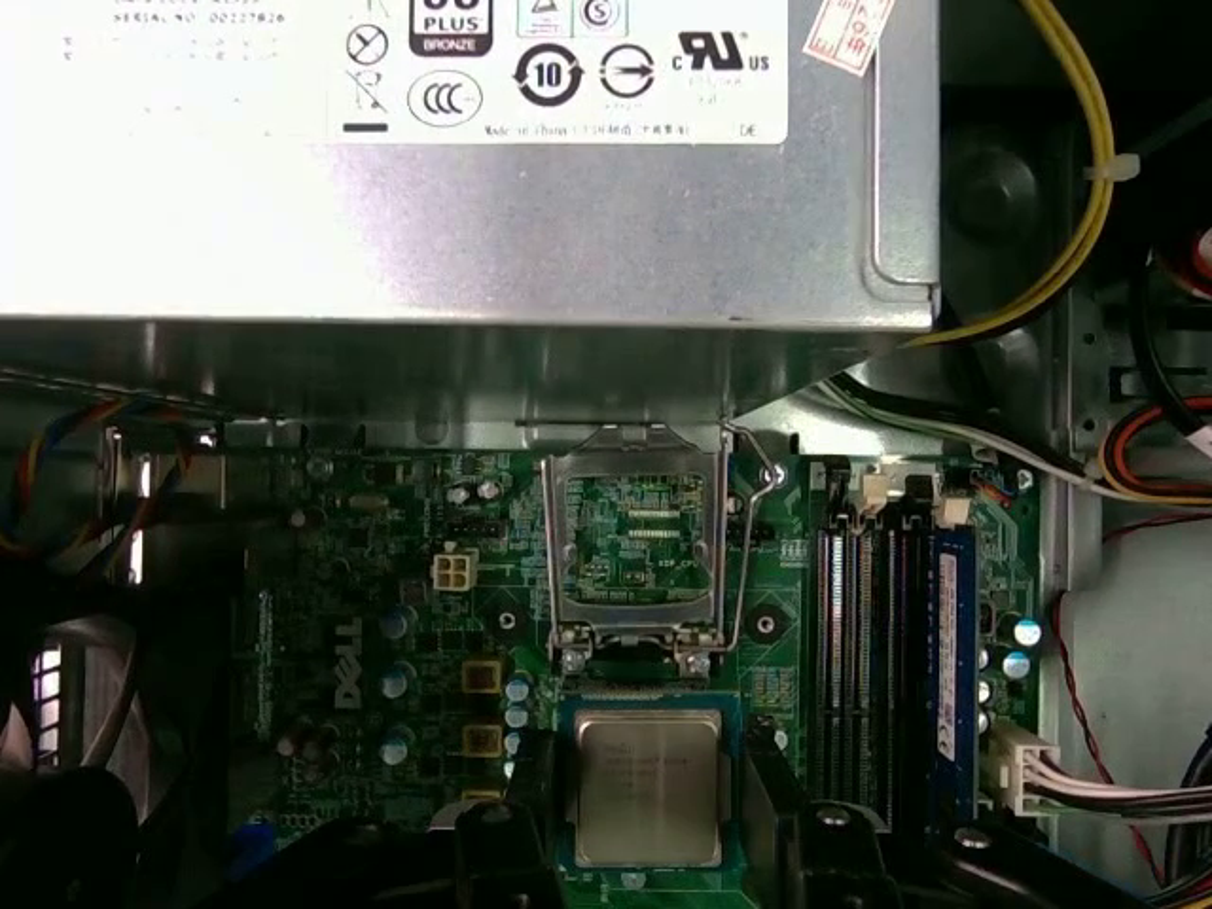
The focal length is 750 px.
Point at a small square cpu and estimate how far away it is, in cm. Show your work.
Pixel: (650, 762)
Edge pixels: (647, 711), (647, 866)
Apparent size = 866 - 711 = 155 px
Real size ~ 3.3 cm
Depth = focal length * real size / apparent size = 750 * 3.3 / 155 = 16.0 cm
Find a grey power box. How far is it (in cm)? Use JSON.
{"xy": [616, 209], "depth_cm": 7.8}
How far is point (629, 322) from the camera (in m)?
0.078
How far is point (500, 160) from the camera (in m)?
0.078
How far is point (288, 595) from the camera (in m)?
0.219
